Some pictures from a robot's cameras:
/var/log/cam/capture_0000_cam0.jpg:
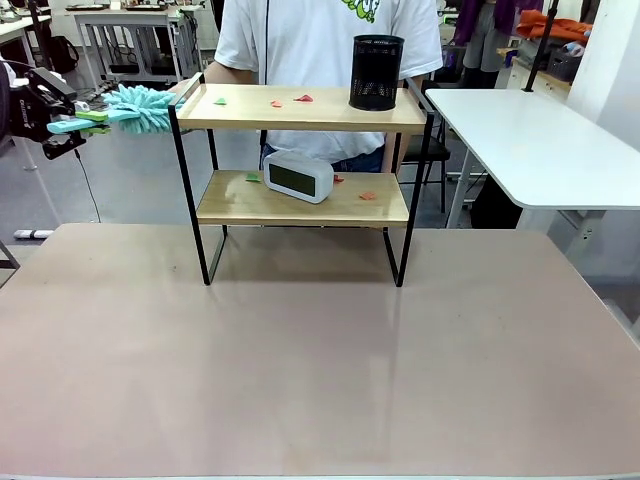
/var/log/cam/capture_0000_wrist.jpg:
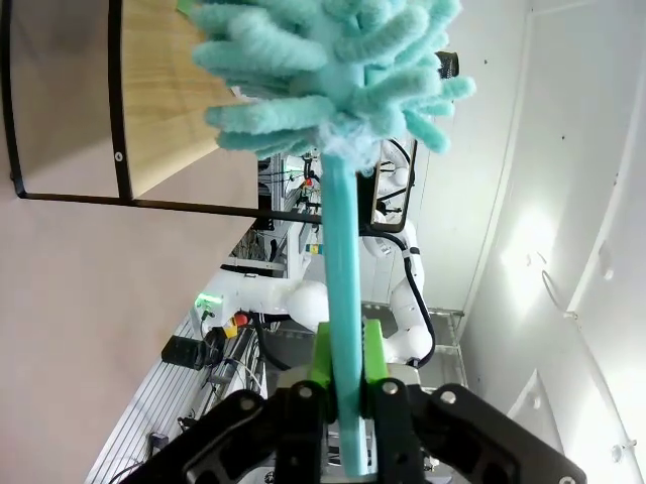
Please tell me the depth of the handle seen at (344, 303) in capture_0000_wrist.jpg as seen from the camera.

Around 11 cm.

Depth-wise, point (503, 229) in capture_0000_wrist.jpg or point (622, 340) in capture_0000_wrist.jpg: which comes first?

Pretty sure it's point (622, 340) in capture_0000_wrist.jpg.

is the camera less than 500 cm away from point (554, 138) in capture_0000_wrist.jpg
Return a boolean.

true

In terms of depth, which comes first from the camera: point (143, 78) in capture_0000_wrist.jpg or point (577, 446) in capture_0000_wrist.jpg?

Should be point (143, 78) in capture_0000_wrist.jpg.

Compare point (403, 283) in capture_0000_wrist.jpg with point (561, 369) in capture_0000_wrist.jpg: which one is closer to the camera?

Point (403, 283) in capture_0000_wrist.jpg is in front.

